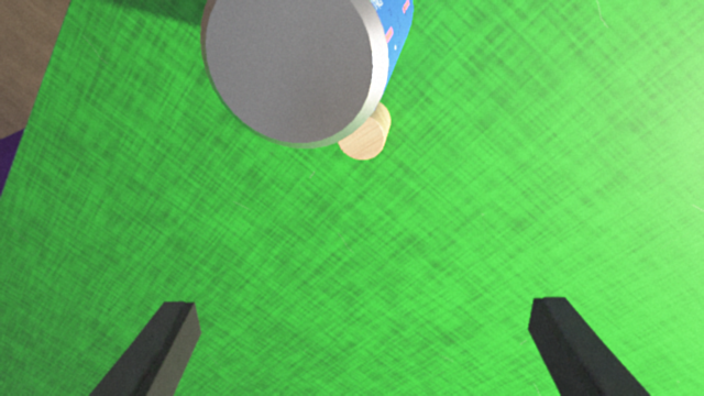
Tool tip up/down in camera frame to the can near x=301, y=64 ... up
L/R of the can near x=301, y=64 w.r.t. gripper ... left
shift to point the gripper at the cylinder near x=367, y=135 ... 0.4cm to the right / 0.8cm up
